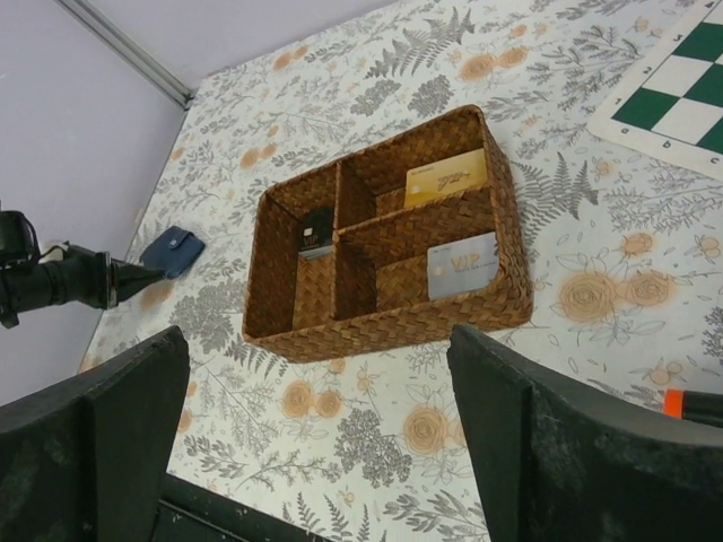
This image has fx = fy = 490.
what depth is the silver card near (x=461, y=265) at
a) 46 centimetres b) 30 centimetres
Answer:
a
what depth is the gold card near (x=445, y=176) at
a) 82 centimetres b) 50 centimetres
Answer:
b
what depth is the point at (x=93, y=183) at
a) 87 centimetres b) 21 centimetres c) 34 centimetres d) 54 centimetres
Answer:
a
